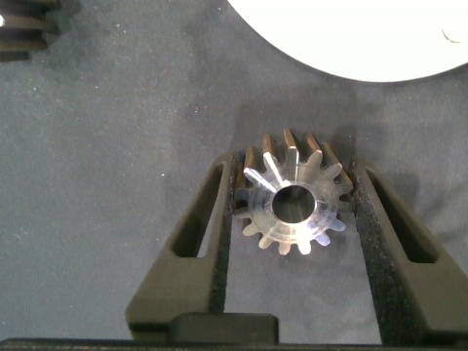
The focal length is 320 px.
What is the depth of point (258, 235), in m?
0.14
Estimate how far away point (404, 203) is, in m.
0.10
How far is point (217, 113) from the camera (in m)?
0.12
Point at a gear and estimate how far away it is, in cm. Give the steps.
Location: (290, 191)
Edges: (282, 254), (302, 139)
Apparent span = √((302 - 282)² + (254 - 139)²) = 117 px
True span ≈ 4.5 cm
Distance from the camera = focal length × true span / apparent span = 320 × 4.5 / 117 = 12.3 cm
